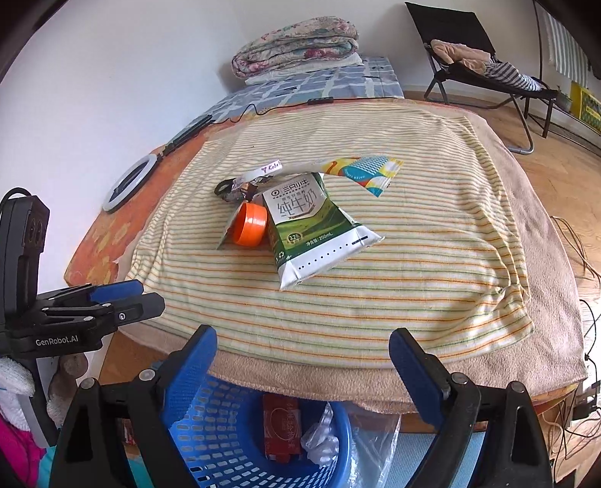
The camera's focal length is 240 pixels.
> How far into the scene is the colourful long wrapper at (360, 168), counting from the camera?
~19.0 centimetres
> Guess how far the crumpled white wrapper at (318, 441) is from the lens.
~27.3 centimetres
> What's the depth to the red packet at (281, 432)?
~34.6 centimetres
